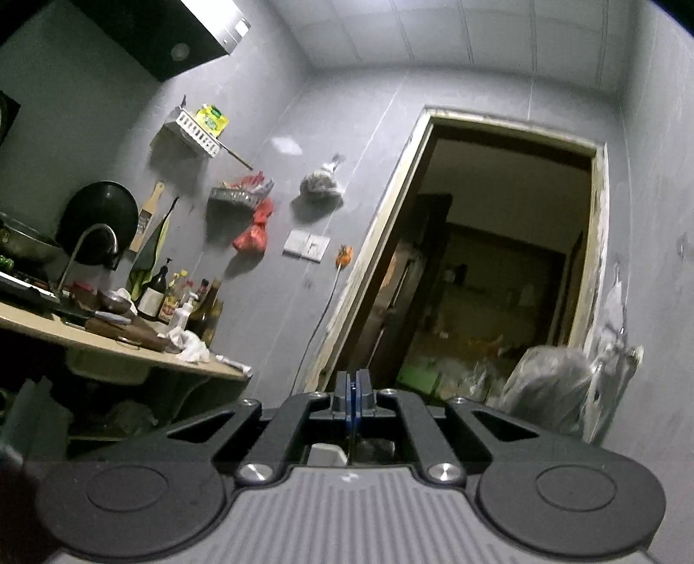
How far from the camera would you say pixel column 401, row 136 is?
117 cm
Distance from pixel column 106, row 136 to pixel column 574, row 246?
255 cm
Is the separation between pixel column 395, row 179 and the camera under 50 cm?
No
